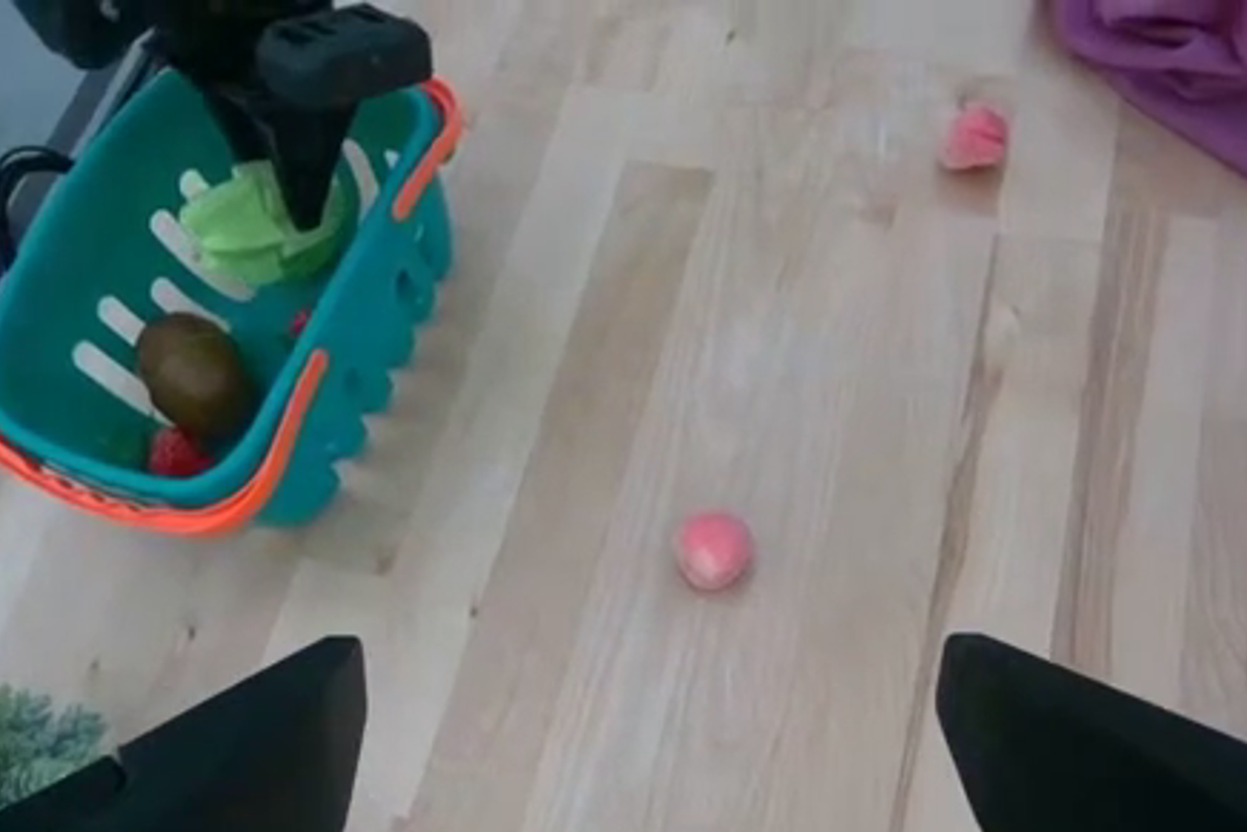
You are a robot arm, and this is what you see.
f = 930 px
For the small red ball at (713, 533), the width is 3.1 cm.
